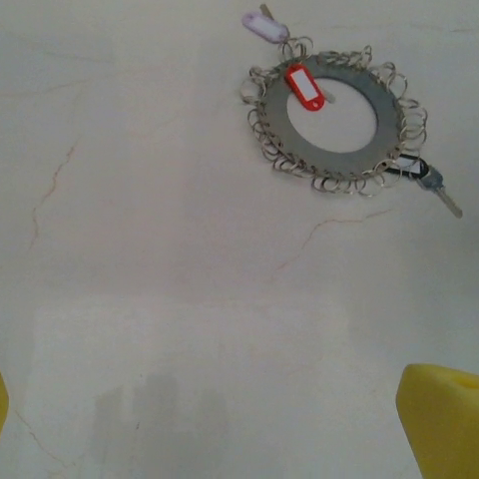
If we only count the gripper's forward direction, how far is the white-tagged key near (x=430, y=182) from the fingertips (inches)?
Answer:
10 in.
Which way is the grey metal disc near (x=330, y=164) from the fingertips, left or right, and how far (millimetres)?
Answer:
Right by 113 mm.
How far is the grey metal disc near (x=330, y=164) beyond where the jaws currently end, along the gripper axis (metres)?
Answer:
0.26 m.
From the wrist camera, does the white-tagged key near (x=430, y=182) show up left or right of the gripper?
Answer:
Right.
